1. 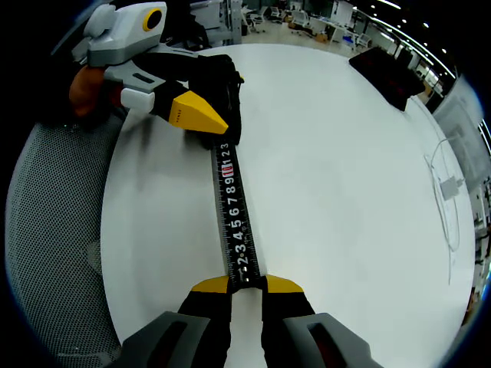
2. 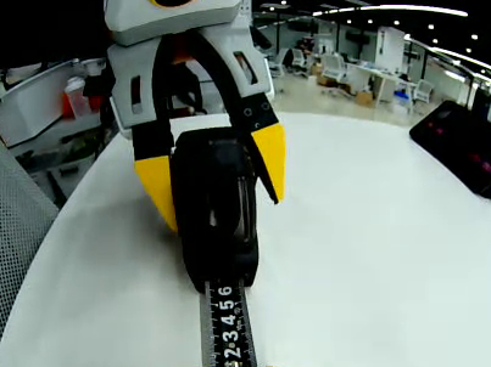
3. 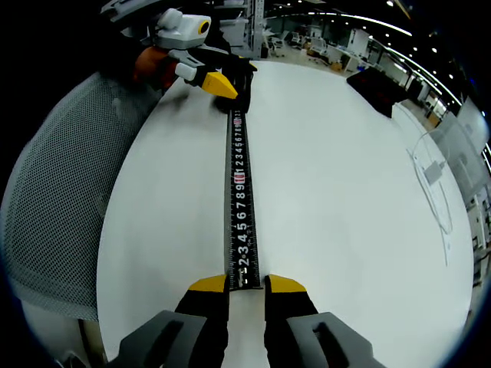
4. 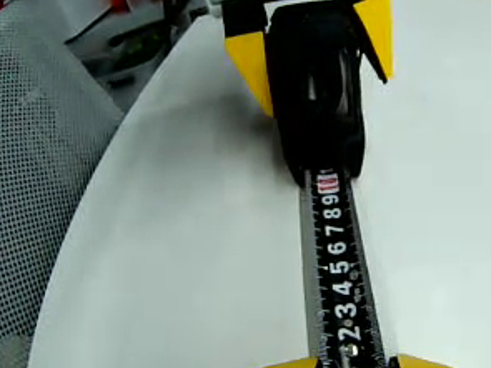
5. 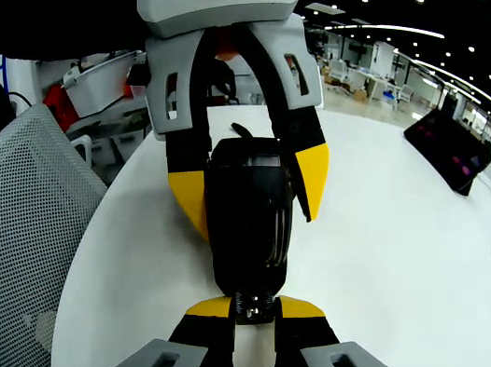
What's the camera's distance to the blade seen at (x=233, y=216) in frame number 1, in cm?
Its depth is about 12.0 cm.

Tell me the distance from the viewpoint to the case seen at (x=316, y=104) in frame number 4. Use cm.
Somewhere near 16.8 cm.

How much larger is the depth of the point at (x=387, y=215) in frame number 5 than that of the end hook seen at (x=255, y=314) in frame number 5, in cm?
8.3 cm.

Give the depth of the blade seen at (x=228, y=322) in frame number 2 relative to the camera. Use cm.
About 12.3 cm from the camera.

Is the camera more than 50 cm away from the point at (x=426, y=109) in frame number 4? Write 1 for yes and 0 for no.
0

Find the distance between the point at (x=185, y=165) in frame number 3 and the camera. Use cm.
About 18.5 cm from the camera.

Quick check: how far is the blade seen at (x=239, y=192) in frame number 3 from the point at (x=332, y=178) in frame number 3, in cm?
~12.0 cm

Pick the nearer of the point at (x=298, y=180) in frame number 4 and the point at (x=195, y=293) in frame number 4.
It looks like the point at (x=195, y=293) in frame number 4 is nearer.

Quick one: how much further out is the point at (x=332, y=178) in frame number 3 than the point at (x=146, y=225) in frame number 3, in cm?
3.5 cm farther.

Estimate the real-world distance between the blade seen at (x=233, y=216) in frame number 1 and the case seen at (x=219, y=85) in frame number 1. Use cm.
Roughly 12.9 cm.

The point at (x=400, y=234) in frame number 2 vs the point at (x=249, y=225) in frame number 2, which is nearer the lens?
Looks like the point at (x=249, y=225) in frame number 2.

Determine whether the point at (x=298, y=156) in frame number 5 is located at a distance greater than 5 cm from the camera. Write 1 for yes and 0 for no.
1

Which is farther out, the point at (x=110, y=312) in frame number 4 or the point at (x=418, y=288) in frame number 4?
The point at (x=110, y=312) in frame number 4 is further away.

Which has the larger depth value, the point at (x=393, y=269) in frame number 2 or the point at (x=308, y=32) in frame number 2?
The farther one is the point at (x=308, y=32) in frame number 2.

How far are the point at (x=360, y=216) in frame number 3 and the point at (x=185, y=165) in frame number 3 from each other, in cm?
Approximately 22.1 cm.

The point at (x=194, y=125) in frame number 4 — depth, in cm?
The point at (x=194, y=125) in frame number 4 sits about 26.9 cm away.

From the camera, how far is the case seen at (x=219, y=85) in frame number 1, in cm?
About 13.5 cm from the camera.

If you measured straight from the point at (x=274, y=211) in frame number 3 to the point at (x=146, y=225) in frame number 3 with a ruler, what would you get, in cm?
The distance is about 13.6 cm.

